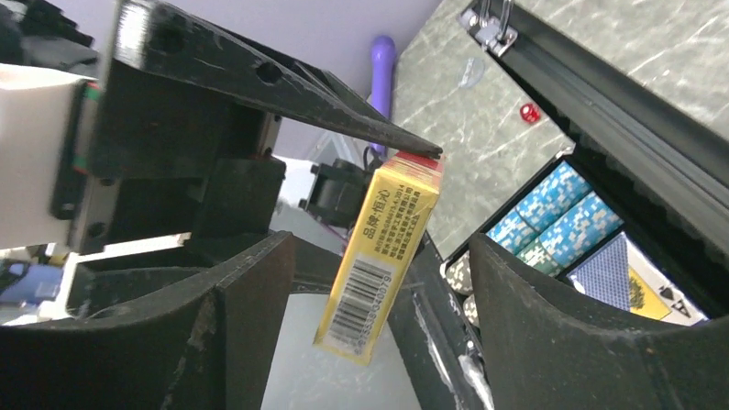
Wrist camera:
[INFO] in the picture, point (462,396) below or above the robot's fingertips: below
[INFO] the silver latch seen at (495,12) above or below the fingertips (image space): above
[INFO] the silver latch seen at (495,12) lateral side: right
